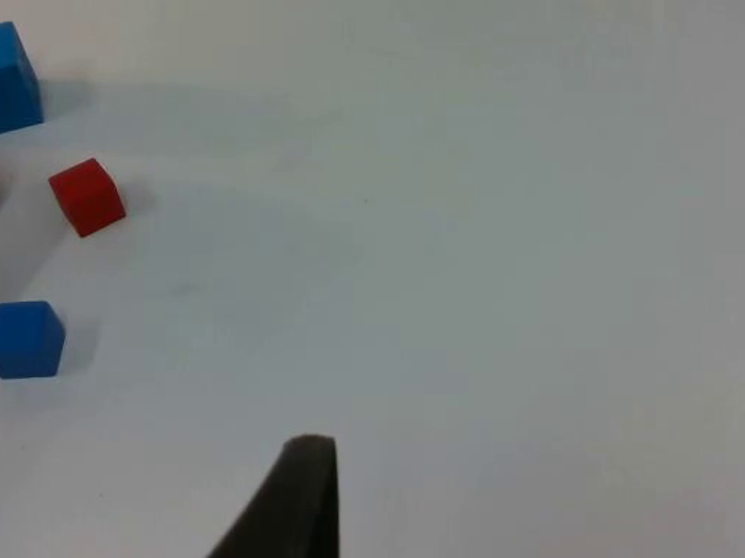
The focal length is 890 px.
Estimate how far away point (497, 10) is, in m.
0.65
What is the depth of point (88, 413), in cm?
44.6
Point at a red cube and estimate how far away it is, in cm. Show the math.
Location: (86, 191)
Edges: (73, 166), (103, 226)
Size in pixels = sqrt((103 - 73)^2 + (226 - 166)^2) = 67 px
Physical size ≈ 3.8 cm
Depth = focal length * physical size / size in pixels = 890 * 3.8 / 67 = 50.5 cm
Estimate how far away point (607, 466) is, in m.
0.41
